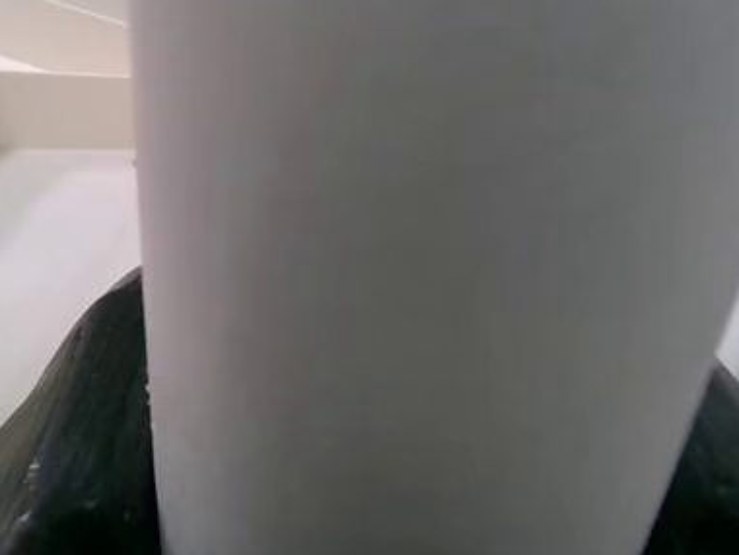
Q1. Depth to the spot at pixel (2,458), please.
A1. ~6.0 cm

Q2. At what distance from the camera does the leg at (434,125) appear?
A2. ~4.7 cm

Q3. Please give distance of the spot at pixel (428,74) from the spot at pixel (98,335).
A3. ~3.8 cm

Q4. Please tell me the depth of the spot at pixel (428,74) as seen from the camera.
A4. ~4.5 cm

